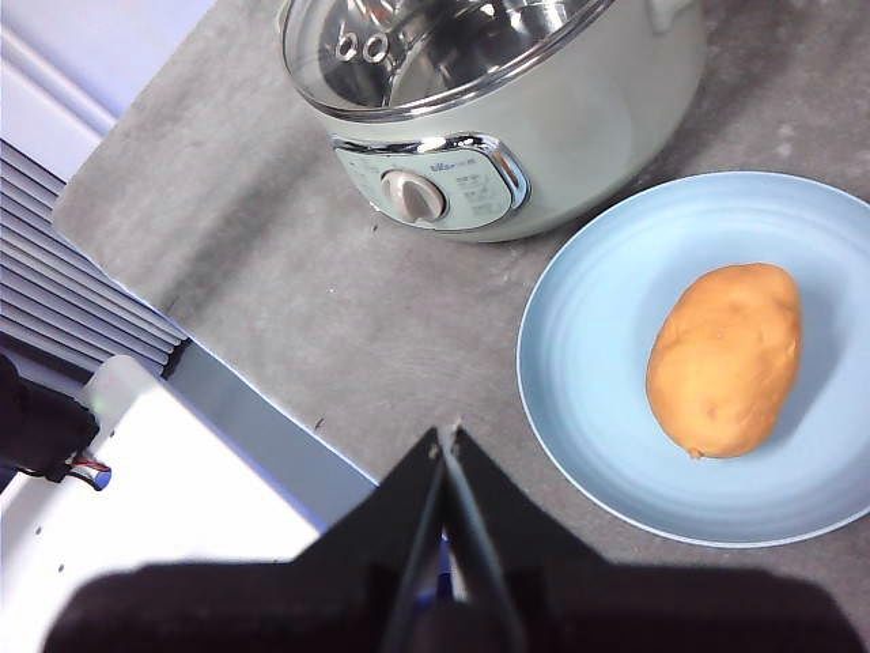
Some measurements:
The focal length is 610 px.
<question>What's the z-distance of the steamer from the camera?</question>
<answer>32 centimeters.</answer>
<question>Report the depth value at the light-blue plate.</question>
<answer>35 centimeters.</answer>
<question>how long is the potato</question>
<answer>9 centimeters.</answer>
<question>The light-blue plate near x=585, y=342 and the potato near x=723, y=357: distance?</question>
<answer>10 centimeters.</answer>
